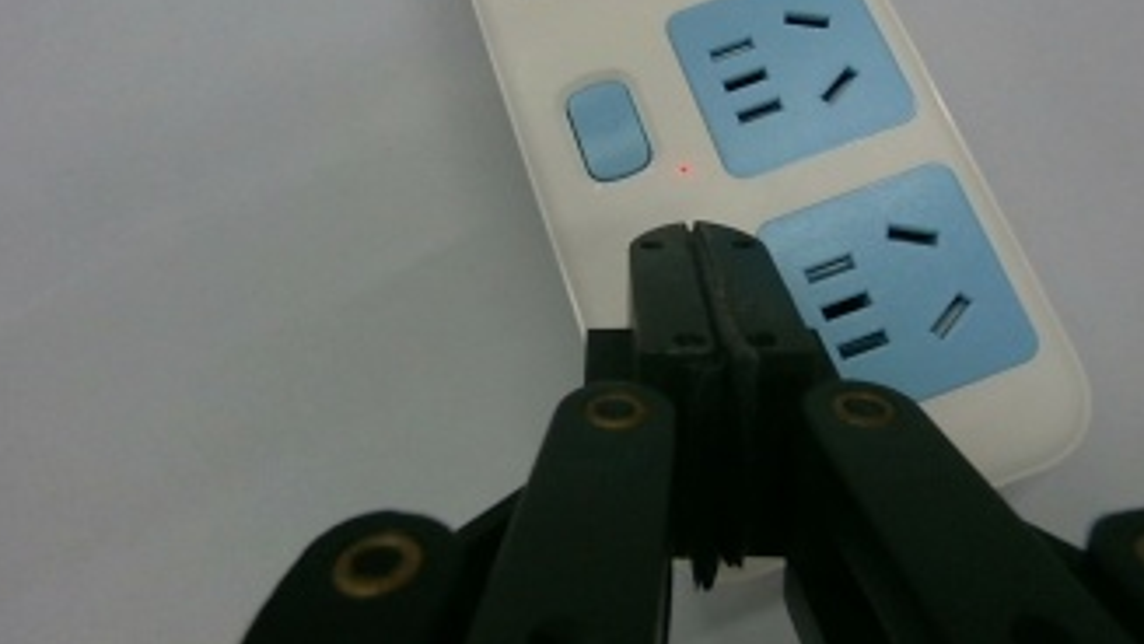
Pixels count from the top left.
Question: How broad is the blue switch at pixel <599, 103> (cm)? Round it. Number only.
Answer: 1

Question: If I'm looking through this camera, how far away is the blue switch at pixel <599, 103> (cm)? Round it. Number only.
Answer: 13

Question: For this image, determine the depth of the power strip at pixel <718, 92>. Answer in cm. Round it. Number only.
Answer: 13

